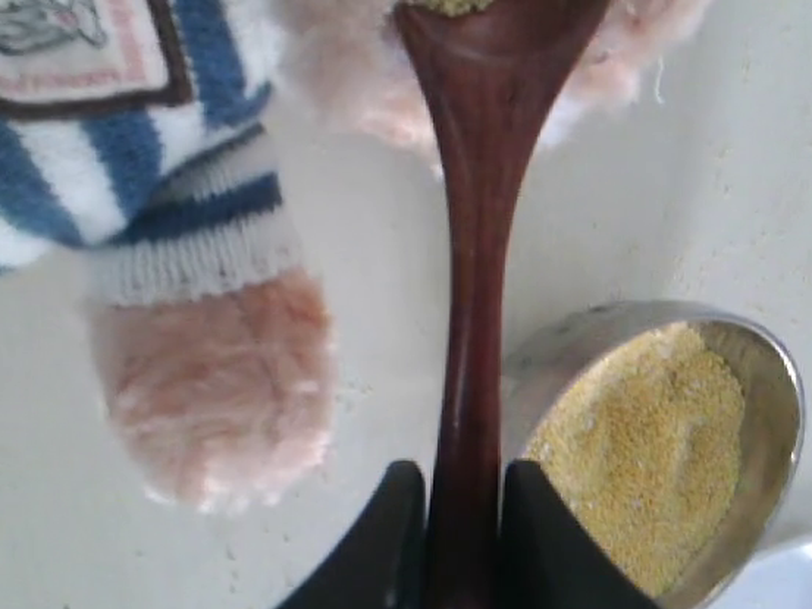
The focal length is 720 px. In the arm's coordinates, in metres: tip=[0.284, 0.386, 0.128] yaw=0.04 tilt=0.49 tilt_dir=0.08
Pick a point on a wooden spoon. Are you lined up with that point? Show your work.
Wooden spoon: pixel (494, 66)
Where the gripper would land: (262, 294)
Offset right in the picture ≈ 0.010 m
Offset up in the picture ≈ 0.070 m
Picture right, in the arm's axes = (cos(yaw), sin(yaw)) = (cos(0.04), sin(0.04)) = (0.999, 0.040)
Picture up, in the arm's axes = (-sin(yaw), cos(yaw)) = (-0.040, 0.999)
Move = offset right × picture right + offset up × picture up = 0.010 × (0.999, 0.040) + 0.070 × (-0.040, 0.999) = (0.007, 0.070) m
Target = tip + move = (0.284, 0.386) + (0.007, 0.070) = (0.291, 0.456) m
Distance to move = √(0.007² + 0.070²) = 0.070 m
Lined up (within 0.02 m)? 0.070 ≥ 0.02, so no
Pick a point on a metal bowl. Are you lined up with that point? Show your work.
Metal bowl: pixel (563, 351)
Where the gripper would land: (262, 294)
Offset right in the picture ≈ 0.079 m
Offset up in the picture ≈ -0.014 m
Picture right, in the arm's axes = (cos(yaw), sin(yaw)) = (cos(0.04), sin(0.04)) = (0.999, 0.040)
Picture up, in the arm's axes = (-sin(yaw), cos(yaw)) = (-0.040, 0.999)
Move = offset right × picture right + offset up × picture up = 0.079 × (0.999, 0.040) + (-0.014) × (-0.040, 0.999) = (0.079, -0.011) m
Target = tip + move = (0.284, 0.386) + (0.079, -0.011) = (0.363, 0.375) m
Distance to move = √(0.079² + (-0.011)²) = 0.080 m
Lined up (within 0.02 m)? 0.080 ≥ 0.02, so no
